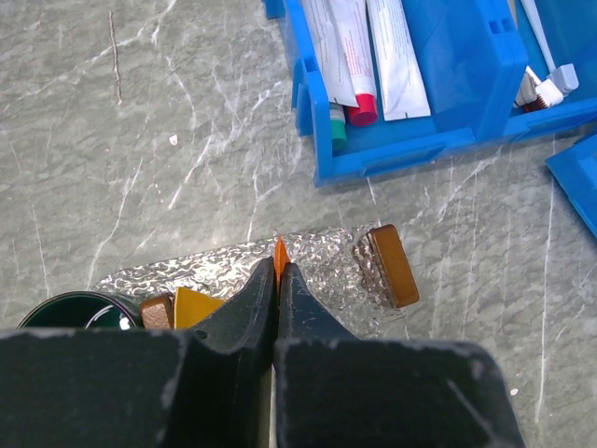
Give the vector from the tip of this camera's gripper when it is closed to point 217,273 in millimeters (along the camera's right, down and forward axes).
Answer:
(-67, 25, 187)

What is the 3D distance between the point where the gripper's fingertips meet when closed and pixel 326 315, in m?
0.061

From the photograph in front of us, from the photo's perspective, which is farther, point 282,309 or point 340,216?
point 340,216

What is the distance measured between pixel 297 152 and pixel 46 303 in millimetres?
240

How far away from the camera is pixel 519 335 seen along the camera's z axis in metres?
0.340

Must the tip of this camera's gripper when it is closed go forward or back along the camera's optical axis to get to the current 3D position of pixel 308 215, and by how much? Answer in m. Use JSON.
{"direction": "forward", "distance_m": 0.201}

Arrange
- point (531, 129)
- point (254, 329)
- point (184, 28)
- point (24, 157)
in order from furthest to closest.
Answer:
point (184, 28) → point (24, 157) → point (531, 129) → point (254, 329)

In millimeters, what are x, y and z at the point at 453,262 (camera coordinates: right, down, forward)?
(150, 35, 349)

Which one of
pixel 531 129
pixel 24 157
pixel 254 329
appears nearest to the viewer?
pixel 254 329

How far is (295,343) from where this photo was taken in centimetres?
3.4

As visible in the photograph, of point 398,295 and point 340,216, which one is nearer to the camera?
point 398,295

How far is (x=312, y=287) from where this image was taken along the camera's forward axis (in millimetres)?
337

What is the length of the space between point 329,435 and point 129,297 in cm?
28.5

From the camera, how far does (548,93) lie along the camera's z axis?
362 mm

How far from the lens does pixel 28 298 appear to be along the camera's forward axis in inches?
12.83

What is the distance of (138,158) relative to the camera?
0.352 meters

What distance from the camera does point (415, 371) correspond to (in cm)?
3.2

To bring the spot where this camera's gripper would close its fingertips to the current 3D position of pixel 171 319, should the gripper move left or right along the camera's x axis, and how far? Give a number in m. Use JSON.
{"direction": "left", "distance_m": 0.082}

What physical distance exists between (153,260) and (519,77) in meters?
0.338

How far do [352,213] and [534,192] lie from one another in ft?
0.618

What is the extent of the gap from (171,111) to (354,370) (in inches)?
14.81

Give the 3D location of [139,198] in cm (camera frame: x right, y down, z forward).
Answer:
(-15.0, -2.7, 34.6)

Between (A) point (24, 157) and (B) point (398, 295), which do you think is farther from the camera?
(A) point (24, 157)

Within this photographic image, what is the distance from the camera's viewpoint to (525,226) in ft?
1.175

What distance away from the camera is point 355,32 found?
35.9 centimetres

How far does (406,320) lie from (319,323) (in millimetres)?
278

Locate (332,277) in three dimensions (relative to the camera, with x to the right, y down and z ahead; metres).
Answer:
(0.033, 0.048, 0.340)
